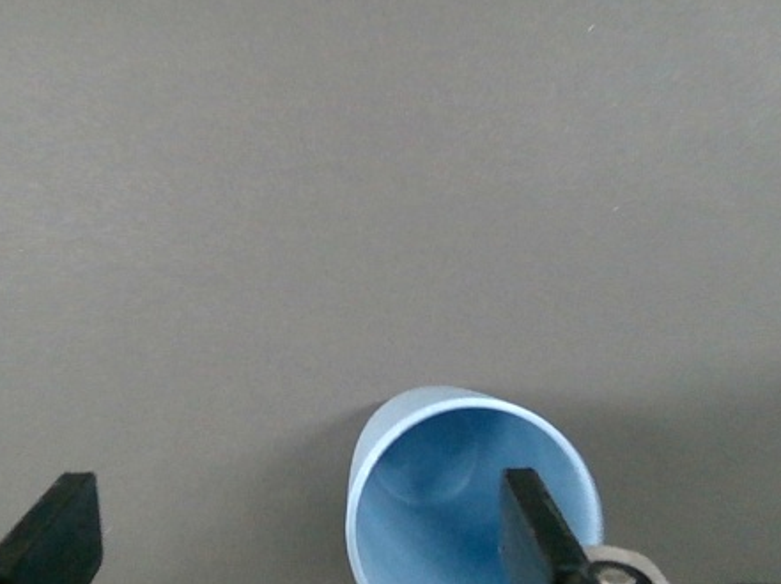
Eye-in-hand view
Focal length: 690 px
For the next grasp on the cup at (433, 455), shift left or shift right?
right
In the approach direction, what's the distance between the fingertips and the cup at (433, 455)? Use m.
approx. 0.145 meters
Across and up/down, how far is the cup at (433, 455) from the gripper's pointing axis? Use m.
0.050 meters to the right, then 0.042 meters down
